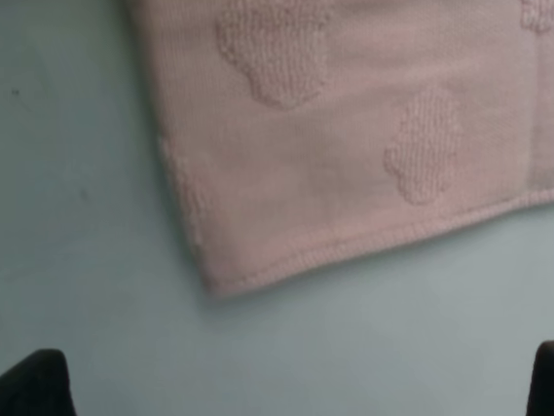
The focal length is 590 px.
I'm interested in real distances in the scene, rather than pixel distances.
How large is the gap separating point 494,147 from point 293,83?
77 mm

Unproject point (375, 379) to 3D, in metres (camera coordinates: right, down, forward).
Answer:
(0.038, 0.066, 0.228)

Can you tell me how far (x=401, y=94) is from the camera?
0.588 feet

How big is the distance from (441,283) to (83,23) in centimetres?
15.0

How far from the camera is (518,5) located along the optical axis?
183 mm

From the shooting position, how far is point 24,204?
16.6 cm

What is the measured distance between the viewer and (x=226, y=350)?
20.0 cm

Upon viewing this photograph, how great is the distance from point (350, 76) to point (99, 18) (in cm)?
6.9

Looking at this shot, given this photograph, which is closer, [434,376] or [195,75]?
[195,75]

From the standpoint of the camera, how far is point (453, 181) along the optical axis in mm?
196

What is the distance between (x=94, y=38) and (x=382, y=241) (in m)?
0.105

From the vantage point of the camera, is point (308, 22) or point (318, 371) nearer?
point (308, 22)

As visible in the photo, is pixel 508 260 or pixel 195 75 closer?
pixel 195 75

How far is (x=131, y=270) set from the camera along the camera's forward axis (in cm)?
18.1

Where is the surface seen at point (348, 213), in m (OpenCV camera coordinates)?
(0.022, 0.002, 0.186)

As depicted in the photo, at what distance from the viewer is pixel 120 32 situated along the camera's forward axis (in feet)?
0.507

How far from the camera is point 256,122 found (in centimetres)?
16.4

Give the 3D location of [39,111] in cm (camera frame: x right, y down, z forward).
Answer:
(-6.2, -2.5, 15.8)

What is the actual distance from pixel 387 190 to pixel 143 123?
0.255 feet

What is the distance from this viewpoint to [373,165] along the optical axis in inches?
7.23

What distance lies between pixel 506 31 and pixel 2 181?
15.4cm
